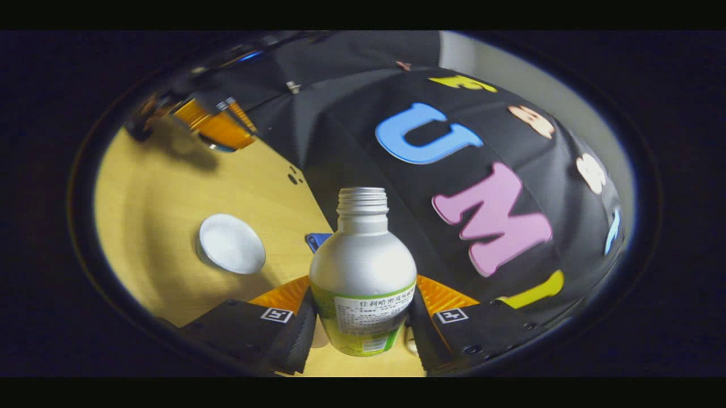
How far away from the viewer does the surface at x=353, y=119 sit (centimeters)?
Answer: About 55.1 cm
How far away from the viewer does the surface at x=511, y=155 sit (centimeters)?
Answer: About 44.5 cm
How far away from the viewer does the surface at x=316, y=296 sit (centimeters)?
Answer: About 9.3 cm
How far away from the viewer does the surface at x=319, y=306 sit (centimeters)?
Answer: About 9.4 cm
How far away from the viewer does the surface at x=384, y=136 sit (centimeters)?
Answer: About 55.6 cm
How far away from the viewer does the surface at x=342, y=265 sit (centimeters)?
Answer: About 8.4 cm
